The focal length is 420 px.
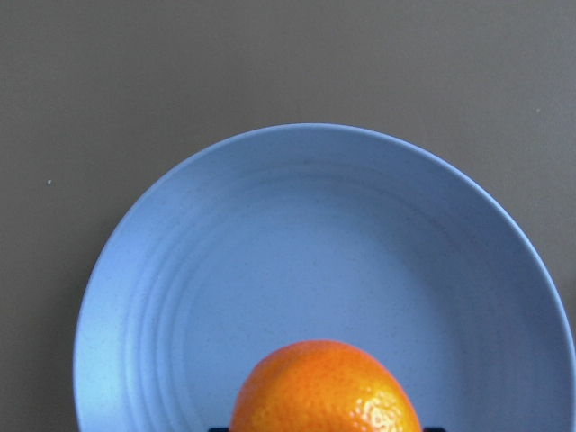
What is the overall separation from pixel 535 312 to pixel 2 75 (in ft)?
1.075

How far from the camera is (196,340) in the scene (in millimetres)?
217

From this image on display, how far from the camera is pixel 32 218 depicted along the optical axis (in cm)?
24.9

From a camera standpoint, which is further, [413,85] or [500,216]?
[413,85]

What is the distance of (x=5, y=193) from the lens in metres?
0.254

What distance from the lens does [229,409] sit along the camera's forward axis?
0.211m

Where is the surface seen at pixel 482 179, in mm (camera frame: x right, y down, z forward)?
(96, -17, 206)

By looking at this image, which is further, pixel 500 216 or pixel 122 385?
pixel 122 385

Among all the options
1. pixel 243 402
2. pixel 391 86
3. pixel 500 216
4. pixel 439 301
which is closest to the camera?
pixel 243 402

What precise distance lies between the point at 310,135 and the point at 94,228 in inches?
5.45

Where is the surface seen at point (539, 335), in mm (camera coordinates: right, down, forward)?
(106, 51, 175)

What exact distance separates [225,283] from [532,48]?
196 mm

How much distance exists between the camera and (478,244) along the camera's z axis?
0.187 m

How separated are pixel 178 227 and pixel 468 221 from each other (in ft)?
0.456

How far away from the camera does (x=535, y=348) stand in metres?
0.176

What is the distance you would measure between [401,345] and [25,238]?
22.2 cm

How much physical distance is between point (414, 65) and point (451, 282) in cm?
11.3

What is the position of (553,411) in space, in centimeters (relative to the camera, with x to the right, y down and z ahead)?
(10.9, 8.1, 17.1)

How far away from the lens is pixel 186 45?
0.243 meters

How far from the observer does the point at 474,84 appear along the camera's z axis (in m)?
0.211

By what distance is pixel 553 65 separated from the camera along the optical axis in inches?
8.08

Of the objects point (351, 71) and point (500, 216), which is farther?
point (351, 71)

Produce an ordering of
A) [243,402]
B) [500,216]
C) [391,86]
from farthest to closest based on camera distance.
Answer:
[391,86] → [500,216] → [243,402]
